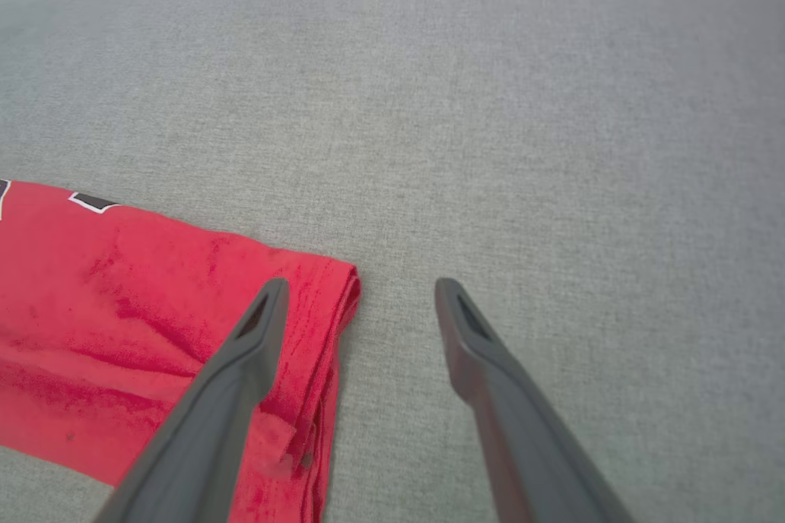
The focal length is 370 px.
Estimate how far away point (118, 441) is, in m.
0.17
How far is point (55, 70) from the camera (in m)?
0.30
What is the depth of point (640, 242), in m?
0.17
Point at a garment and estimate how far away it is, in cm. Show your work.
Pixel: (61, 317)
Edge pixels: (63, 465), (129, 207)
Apparent span = √((129 - 63)² + (465 - 207)²) = 266 px
Actual span ≈ 13.2 cm
Distance from the camera = focal length · actual span / apparent span = 370 · 13.2 / 266 = 18.4 cm
